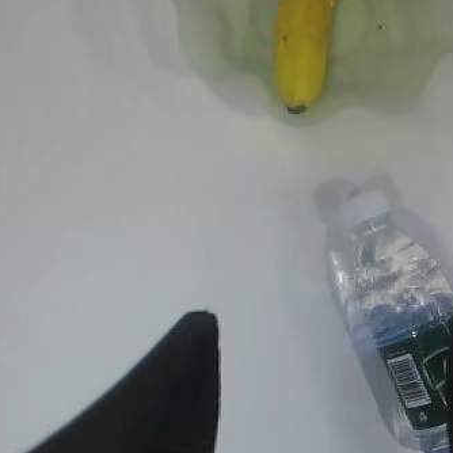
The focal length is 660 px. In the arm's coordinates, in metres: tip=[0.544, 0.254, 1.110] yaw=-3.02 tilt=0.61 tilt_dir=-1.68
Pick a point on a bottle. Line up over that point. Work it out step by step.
Bottle: at (395, 299)
Going straight down, the gripper lands at: (245, 341)
Gap right in the image ≈ 0.091 m
Gap up in the image ≈ 0.027 m
Image right, in the arm's axes = (cos(yaw), sin(yaw)) = (cos(-3.02), sin(-3.02)) = (-0.993, -0.121)
Image up, in the arm's axes = (-sin(yaw), cos(yaw)) = (0.121, -0.993)
Move = gap right · image right + gap up · image up = 0.091 · (-0.993, -0.121) + 0.027 · (0.121, -0.993) = (-0.087, -0.038) m
Target = tip + move = (0.544, 0.254) + (-0.087, -0.038) = (0.457, 0.216) m
Length of the move = √((-0.087)² + (-0.038)²) = 0.095 m
Lined up already (within 0.02 m)? 0.095 ≥ 0.02, so no
